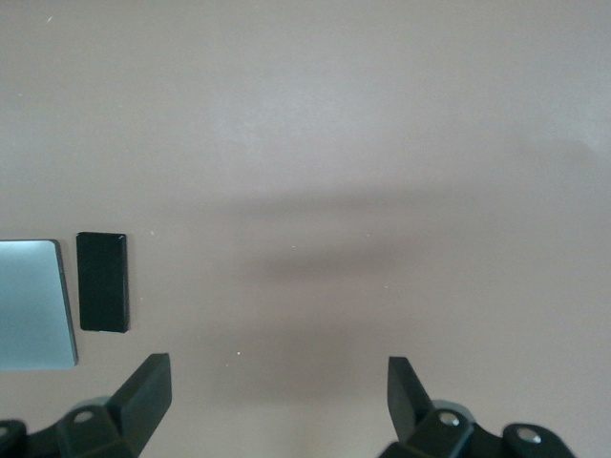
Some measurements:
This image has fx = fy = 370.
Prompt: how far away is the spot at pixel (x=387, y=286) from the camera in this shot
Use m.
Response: Around 0.576 m

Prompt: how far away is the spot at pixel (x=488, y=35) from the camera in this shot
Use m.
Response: Around 0.505 m

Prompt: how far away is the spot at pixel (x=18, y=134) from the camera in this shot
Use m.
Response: Around 0.525 m

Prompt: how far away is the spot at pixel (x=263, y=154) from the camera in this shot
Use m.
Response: Around 0.535 m

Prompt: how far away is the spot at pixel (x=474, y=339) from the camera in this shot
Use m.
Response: Around 0.595 m

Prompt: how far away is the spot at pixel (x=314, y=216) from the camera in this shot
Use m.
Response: Around 0.553 m

